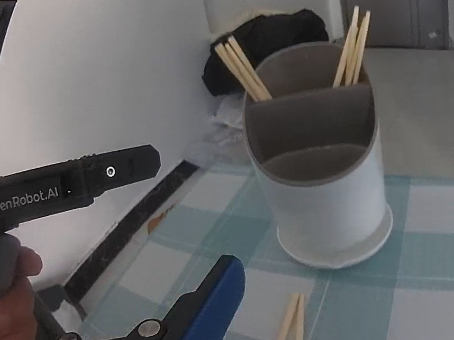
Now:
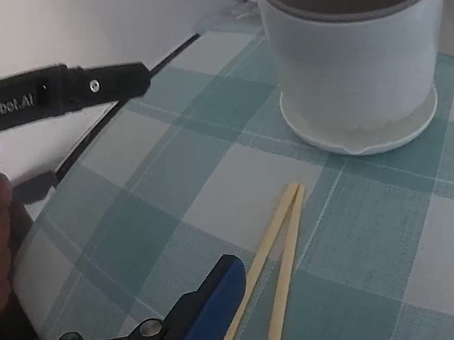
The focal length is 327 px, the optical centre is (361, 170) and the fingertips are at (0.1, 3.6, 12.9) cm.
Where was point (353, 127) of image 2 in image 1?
[333, 249]
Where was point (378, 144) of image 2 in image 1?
[352, 259]
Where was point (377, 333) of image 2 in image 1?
out of view
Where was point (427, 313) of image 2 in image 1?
out of view
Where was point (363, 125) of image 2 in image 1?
[340, 247]
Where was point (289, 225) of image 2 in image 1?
[296, 322]
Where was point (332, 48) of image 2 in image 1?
[310, 202]
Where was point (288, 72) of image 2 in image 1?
[282, 217]
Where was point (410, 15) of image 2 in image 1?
[357, 174]
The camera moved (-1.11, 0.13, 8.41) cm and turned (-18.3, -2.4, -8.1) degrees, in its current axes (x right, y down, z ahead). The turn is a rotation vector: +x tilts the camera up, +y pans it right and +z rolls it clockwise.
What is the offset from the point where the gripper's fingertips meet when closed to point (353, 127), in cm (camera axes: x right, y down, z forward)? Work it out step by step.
Same point in image 1: (333, 249)
Lens distortion: too large to triangulate
Estimated depth ≈ 19.5 cm
Right of the camera = (x - centre x) · depth / focal length = (353 - 361) · 19.5 / 327 = -0.5 cm
Down from the camera = (y - centre y) · depth / focal length = (127 - 170) · 19.5 / 327 = -2.6 cm
From the fingertips = (right, down, depth) - fingertips = (-0.5, -2.6, 19.5) - (0.1, 3.6, 12.9) = (-0.6, -6.2, 6.6) cm
Between the fingers? no
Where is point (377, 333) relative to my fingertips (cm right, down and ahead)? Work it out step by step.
Same point in image 1: out of view, so can't triangulate
Estimated depth ≈ 14.6 cm
Right of the camera ≈ 0.8 cm
Down from the camera ≈ 8.0 cm
From the fingertips = (right, down, depth) - fingertips = (0.8, 8.0, 14.6) - (0.1, 3.6, 12.9) = (0.7, 4.4, 1.7) cm
Between the fingers? no
